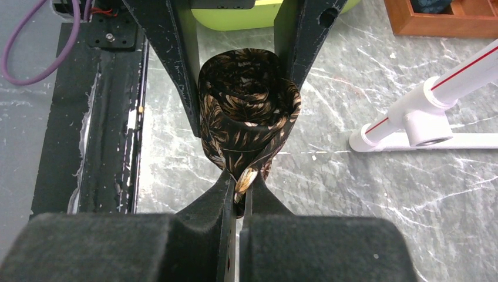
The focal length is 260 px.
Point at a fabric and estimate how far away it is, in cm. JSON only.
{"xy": [249, 99], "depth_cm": 12.3}
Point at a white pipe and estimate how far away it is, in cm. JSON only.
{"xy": [394, 142], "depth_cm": 38.2}
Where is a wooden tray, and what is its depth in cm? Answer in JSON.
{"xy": [467, 20], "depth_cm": 45.9}
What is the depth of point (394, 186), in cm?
39.2
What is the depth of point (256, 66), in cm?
13.8
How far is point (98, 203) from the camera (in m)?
0.333
